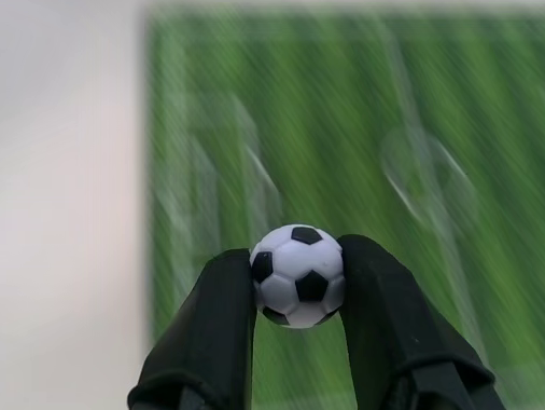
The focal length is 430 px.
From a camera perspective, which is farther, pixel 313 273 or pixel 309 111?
pixel 309 111

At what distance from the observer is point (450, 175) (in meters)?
0.190

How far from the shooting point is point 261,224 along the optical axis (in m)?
0.172

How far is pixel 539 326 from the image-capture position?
16.3 centimetres

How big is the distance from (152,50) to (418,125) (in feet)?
0.423

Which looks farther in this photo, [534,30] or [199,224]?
[534,30]

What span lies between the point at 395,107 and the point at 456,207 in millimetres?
56

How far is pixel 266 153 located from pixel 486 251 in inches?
4.00

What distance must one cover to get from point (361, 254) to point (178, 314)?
0.126ft

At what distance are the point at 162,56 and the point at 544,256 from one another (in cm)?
19.1

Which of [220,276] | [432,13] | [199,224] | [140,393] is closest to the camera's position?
[140,393]

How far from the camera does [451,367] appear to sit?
59 mm

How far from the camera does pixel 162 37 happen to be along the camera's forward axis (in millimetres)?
205

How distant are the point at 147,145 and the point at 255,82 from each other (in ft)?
0.192

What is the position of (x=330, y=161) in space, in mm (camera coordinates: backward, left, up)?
(-189, -25, 19)

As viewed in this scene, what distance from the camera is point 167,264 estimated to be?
15.9cm

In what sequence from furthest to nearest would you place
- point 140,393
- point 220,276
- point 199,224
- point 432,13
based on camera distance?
point 432,13
point 199,224
point 220,276
point 140,393

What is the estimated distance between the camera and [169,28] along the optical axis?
8.17 inches

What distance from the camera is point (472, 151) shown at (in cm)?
19.6

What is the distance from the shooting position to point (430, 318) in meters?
0.065

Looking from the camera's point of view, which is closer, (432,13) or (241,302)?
(241,302)

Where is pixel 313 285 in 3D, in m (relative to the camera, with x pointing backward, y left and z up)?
(-0.087, -0.009, -0.017)

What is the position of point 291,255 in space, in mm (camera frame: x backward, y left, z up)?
(-89, -4, -11)
